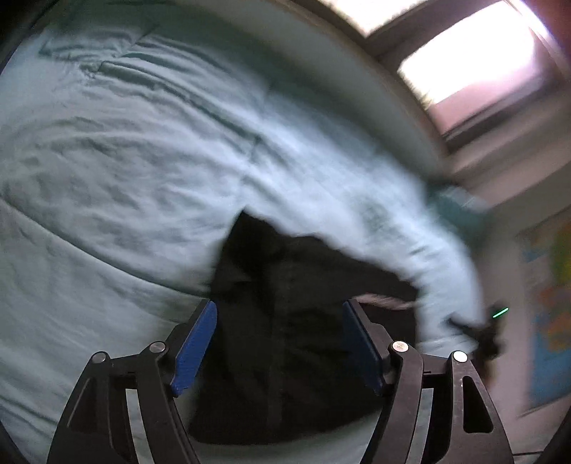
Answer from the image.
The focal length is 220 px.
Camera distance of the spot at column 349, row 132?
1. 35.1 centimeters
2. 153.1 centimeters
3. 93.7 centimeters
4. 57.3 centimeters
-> 4
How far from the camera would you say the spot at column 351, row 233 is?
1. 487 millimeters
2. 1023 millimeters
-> 1
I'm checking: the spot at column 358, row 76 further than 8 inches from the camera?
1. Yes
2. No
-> 1
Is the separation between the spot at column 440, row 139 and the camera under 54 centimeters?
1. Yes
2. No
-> 2
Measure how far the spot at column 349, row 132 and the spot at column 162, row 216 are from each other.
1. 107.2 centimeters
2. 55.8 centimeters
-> 2
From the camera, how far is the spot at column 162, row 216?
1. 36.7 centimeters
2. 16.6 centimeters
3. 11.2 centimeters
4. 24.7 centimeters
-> 4
